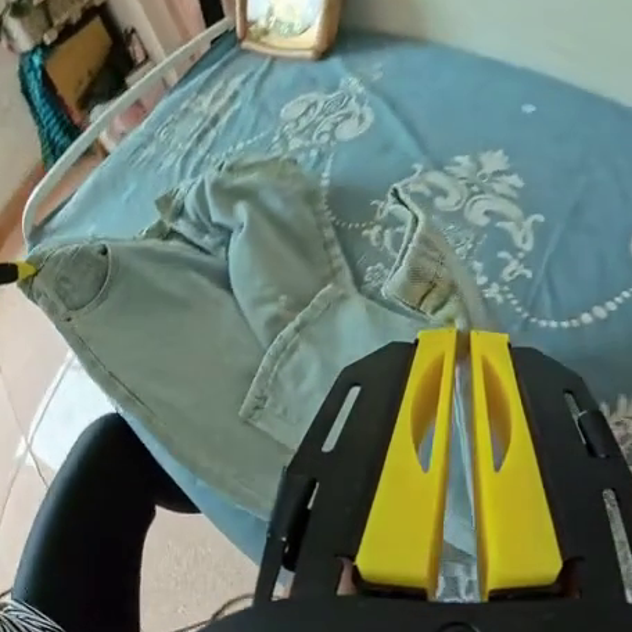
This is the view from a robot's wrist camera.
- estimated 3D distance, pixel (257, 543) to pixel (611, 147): 79.0 cm.
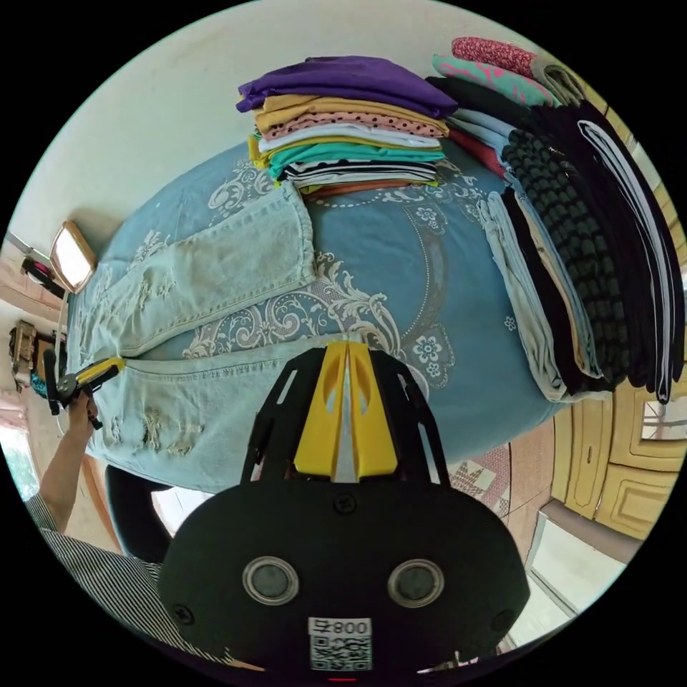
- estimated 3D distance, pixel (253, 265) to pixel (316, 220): 13.5 cm.
